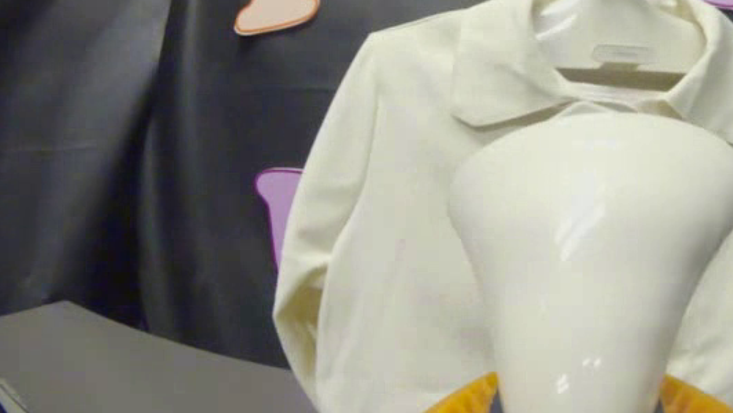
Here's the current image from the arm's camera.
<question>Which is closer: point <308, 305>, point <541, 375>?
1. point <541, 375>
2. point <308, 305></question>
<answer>1</answer>
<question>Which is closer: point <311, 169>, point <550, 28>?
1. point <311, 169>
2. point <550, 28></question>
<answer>2</answer>
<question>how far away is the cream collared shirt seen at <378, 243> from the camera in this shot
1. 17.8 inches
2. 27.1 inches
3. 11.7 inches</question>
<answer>3</answer>
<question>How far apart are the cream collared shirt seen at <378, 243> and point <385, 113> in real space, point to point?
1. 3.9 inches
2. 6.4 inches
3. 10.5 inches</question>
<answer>1</answer>
